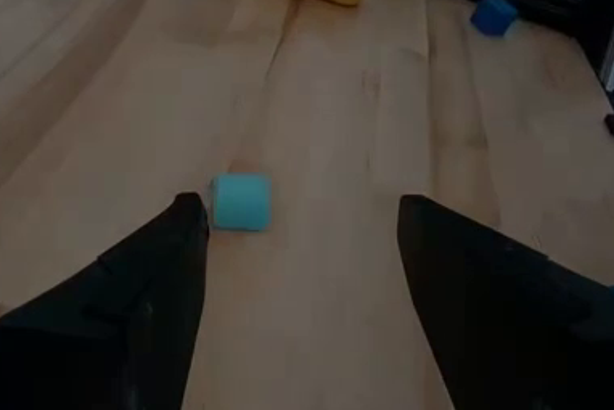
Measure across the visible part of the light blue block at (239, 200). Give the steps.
Actual size ≈ 3.2 cm
Edge pixels: (239, 172), (239, 230)
Size in the image = 230 - 172 = 58 px
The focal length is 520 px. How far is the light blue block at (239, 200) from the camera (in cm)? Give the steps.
Distance from the camera = focal length * actual size / size in the image = 520 * 3.2 / 58 = 28.7 cm
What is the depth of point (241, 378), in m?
0.234
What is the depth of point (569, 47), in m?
0.589
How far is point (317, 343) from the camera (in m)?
0.255
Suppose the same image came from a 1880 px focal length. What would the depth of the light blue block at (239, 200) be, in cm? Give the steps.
Distance from the camera = focal length * actual size / size in the image = 1880 * 3.2 / 58 = 103.7 cm
